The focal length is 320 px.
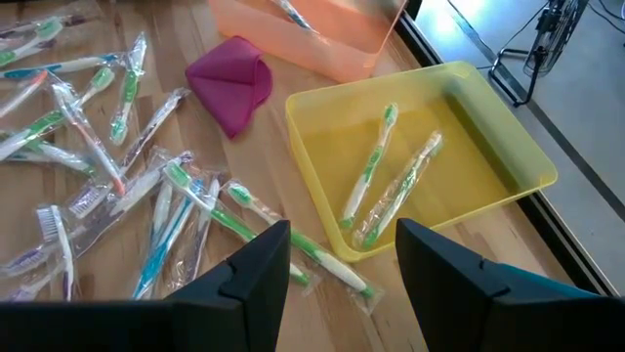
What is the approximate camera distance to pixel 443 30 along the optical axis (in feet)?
6.459

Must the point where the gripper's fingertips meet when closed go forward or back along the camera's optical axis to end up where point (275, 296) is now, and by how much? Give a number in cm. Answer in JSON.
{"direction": "back", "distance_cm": 2.8}

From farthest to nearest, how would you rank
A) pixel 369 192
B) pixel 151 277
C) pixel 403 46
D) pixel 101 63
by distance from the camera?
pixel 403 46 > pixel 101 63 > pixel 369 192 > pixel 151 277

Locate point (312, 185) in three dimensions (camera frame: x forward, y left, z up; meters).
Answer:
(0.316, 0.006, -0.010)

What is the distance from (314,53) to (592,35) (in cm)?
265.6

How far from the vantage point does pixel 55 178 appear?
0.327 meters

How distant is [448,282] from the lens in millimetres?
71

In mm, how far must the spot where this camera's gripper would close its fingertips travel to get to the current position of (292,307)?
215

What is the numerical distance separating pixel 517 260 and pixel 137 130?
457 mm

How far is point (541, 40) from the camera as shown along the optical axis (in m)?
1.549

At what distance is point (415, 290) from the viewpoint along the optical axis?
8.9 centimetres

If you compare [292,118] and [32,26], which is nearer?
[292,118]

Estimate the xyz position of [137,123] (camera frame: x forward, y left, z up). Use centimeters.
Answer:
(37.2, 21.5, 6.2)

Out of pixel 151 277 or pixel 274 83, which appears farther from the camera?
pixel 274 83

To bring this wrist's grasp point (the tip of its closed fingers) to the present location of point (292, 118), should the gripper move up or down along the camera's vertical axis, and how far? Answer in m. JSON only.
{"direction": "up", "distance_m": 0.078}

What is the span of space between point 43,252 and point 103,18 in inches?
13.46

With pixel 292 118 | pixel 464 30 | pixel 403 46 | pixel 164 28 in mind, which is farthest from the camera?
pixel 464 30

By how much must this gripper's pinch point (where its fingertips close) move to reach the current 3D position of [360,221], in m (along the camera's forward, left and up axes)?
(0.232, -0.035, -0.031)

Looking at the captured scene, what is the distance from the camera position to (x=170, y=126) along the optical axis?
377mm

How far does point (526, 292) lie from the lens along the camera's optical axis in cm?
5.8

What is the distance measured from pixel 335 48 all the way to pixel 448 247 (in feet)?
1.216

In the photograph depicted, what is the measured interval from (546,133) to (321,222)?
1766 mm

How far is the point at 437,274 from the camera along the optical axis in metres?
0.076

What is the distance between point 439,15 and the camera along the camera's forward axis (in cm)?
204.9

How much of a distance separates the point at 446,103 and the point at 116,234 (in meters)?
0.432

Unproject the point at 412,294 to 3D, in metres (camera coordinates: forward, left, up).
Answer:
(0.092, -0.027, -0.035)
